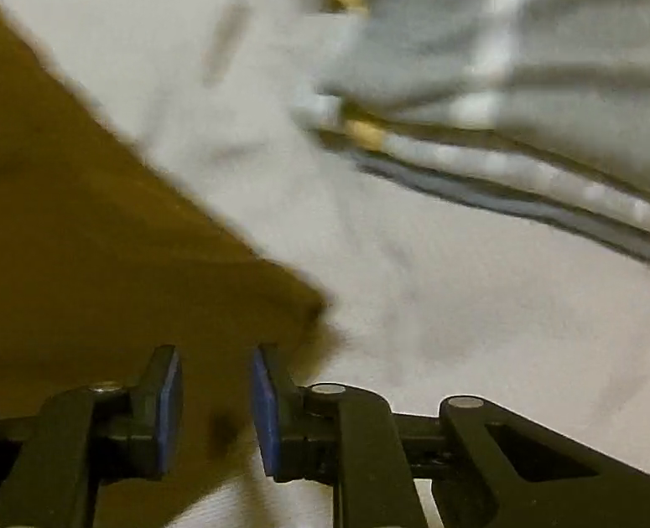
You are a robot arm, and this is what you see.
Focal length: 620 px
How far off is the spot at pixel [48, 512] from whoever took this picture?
60 mm
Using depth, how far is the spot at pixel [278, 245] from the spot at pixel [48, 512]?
153 mm
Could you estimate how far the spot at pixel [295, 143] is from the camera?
226 mm
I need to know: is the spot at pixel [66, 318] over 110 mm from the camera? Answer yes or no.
Yes
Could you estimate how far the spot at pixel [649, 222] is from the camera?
202 mm
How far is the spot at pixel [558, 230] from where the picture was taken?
212 mm
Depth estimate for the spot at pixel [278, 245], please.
209 mm
